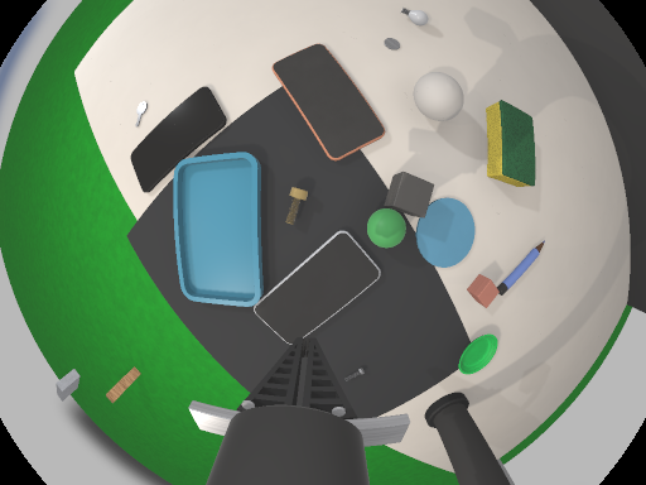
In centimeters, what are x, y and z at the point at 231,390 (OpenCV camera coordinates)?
(-51.4, 83.4, 102.7)

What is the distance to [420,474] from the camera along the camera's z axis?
1259 millimetres

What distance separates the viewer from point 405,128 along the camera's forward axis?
24.2 cm

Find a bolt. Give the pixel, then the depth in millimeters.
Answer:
(298, 196), 238 millimeters

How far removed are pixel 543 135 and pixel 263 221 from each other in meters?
0.48

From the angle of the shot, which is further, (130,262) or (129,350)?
(129,350)

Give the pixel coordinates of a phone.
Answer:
(318, 288)

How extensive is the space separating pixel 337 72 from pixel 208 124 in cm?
17.0

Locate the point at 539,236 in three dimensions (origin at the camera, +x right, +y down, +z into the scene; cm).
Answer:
(36.4, -1.0, 26.2)

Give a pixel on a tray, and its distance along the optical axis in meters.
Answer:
(218, 229), 0.260 meters

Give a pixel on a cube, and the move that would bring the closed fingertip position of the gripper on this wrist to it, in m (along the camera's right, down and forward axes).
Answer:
(409, 195), offset (0.099, -0.117, 0.070)

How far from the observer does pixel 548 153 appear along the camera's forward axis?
0.780ft

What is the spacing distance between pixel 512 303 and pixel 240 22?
622mm

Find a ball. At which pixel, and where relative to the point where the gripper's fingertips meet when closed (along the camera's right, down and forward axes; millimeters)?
(386, 227), offset (74, -83, 71)

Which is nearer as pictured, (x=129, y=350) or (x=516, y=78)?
(x=516, y=78)

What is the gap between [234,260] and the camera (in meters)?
0.27

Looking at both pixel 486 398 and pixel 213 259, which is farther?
pixel 486 398

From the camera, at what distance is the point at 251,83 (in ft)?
0.76

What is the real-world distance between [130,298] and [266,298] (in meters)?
1.25

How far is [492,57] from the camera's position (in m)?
0.21

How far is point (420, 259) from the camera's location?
0.880 feet

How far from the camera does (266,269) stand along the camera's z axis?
271 mm

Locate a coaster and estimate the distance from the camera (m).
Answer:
[446, 233], 0.259 m
